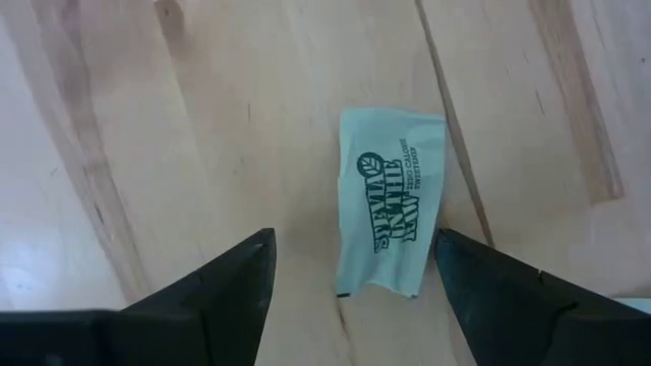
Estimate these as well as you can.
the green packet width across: 3.2cm
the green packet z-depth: 10.5cm
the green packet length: 5.9cm
